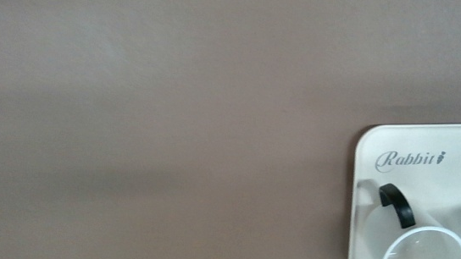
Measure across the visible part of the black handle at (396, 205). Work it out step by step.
Physical span ~ 5.4 cm
Edges: (381, 186), (413, 225)
Apparent span = sqrt((413 - 381)**2 + (225 - 186)**2) = 50 px
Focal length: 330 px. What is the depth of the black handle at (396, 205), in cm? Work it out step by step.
Distance = focal length * physical span / apparent span = 330 * 5.4 / 50 = 35.6 cm
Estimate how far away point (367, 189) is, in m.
0.42
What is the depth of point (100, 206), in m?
0.41
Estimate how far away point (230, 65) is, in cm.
37.1
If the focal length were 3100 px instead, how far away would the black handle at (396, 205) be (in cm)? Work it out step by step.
Distance = focal length * physical span / apparent span = 3100 * 5.4 / 50 = 334.8 cm
